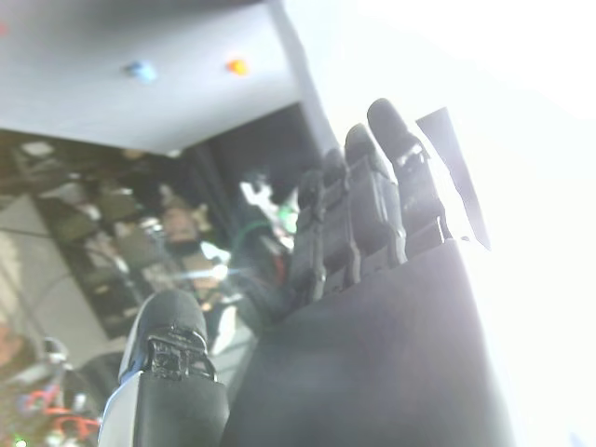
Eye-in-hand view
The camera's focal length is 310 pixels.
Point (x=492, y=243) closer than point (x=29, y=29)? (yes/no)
no
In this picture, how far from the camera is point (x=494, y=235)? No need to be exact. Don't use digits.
five hundred sixty millimetres
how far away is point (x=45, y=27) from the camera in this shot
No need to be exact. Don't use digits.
two hundred forty-two millimetres
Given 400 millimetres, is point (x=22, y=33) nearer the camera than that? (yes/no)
yes
